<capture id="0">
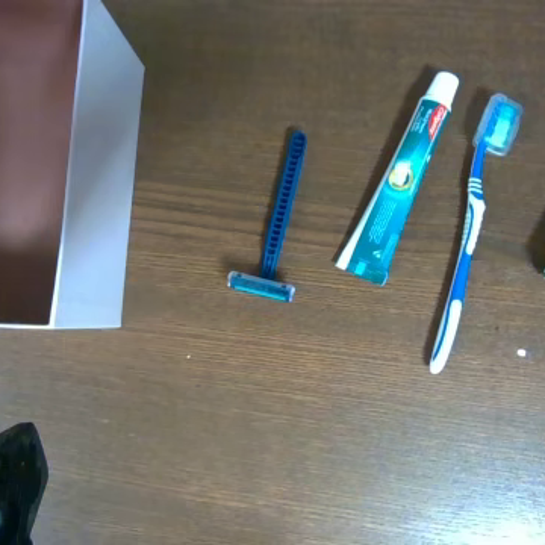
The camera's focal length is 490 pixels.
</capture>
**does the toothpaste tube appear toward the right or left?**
right

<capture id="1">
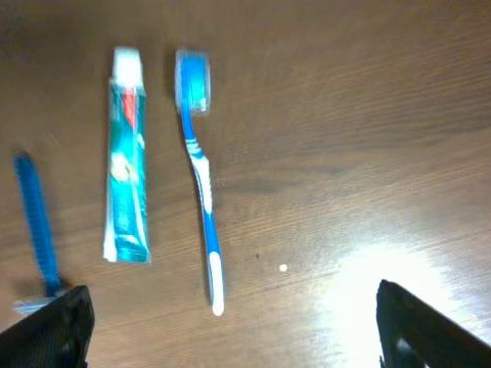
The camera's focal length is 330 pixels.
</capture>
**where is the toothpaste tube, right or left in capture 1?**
left

